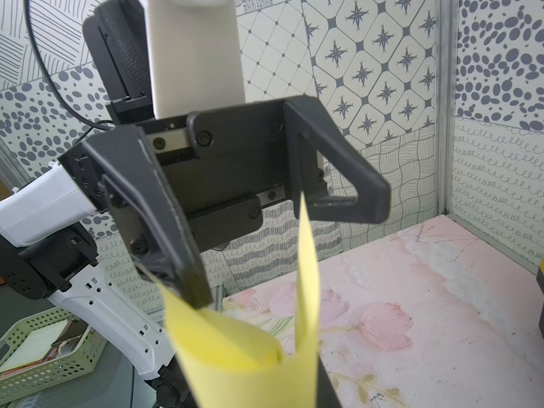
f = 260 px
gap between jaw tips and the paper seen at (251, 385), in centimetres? 4.5 cm
